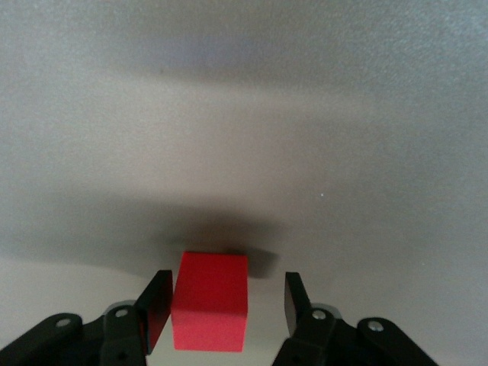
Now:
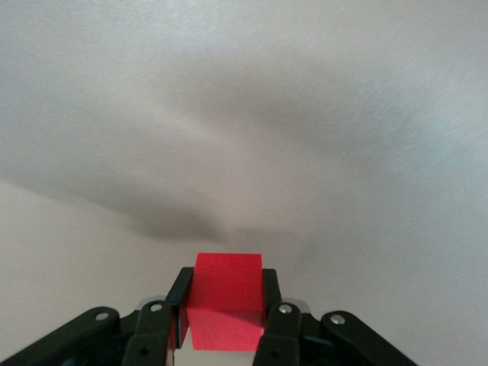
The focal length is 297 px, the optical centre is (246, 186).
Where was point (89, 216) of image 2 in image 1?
[116, 193]
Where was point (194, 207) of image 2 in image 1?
[266, 128]
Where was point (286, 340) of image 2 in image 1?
on the gripper
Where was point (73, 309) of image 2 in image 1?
hidden
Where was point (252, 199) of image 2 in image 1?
[364, 81]
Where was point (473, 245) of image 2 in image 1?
out of view
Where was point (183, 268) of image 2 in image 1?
on the gripper
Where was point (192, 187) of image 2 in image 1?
[255, 94]
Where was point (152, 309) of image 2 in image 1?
on the gripper
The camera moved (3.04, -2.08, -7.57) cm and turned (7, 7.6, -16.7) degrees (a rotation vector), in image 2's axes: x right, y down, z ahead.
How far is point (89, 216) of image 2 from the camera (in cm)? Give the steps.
In image 1: (116, 193)
Lens distortion: small
Without the rotation = (116, 193) rotated by (-7, -7.6, 16.7) degrees = (64, 184)
Disparity in y = 184 - 216 = -32 px
Pixels from centre = 184 - 186 = -2 px
Depth = (focal length · move down - pixels from centre · move ahead) / disparity = (297 · (-2.08) - (-2) · (-7.57)) / (-32) = (-617.76 - 15.14) / (-32) = -632.9 / (-32) = 19.8 cm
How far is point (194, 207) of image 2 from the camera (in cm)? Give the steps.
In image 1: (266, 128)
Lens distortion: small
Without the rotation = (266, 128) rotated by (-7, -7.6, 16.7) degrees = (237, 167)
Disparity in x = 237 - 194 = 43 px
Pixels from centre = 237 - 246 = -9 px
Depth = (focal length · move right - pixels from centre · move ahead) / disparity = (297 · 3.04 - (-9) · (-7.57)) / 43 = (902.88 - 68.13) / 43 = 834.75 / 43 = 19.4 cm
